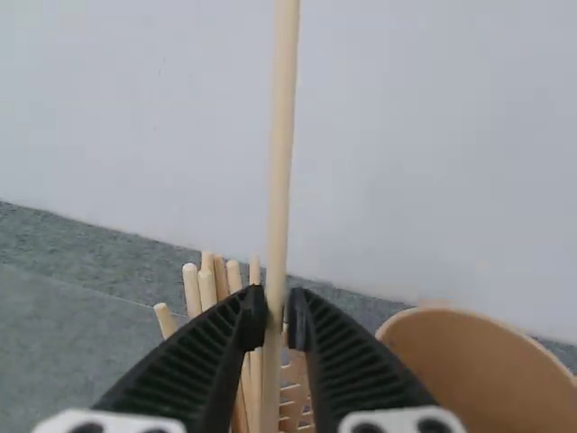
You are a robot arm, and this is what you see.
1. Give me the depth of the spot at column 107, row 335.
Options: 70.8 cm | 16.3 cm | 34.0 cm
34.0 cm
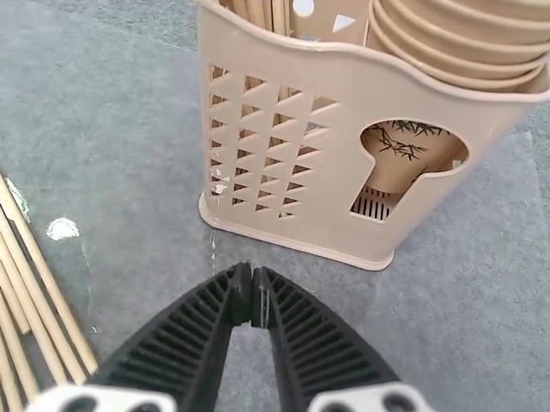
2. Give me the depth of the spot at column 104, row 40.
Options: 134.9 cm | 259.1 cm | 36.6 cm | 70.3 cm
36.6 cm
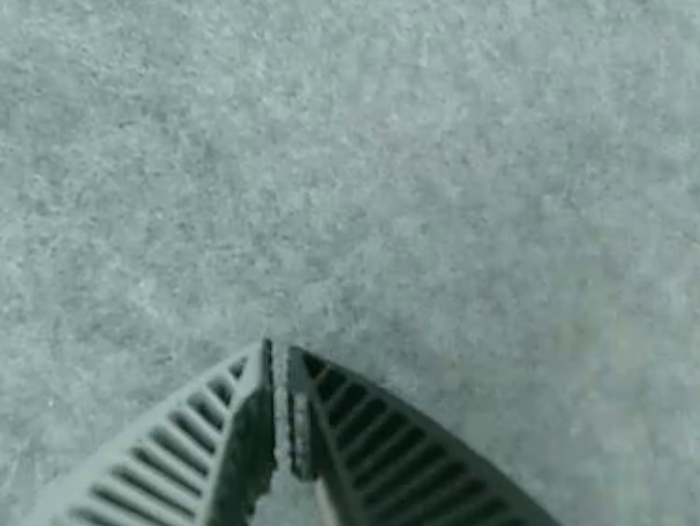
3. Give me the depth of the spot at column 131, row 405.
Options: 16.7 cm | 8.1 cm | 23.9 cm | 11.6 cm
16.7 cm
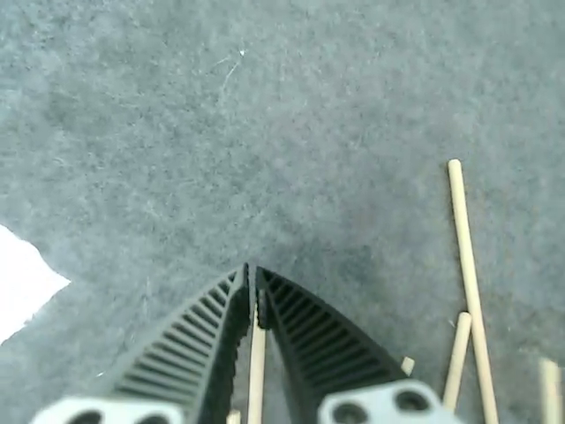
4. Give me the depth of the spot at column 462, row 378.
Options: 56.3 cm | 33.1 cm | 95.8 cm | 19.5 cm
19.5 cm
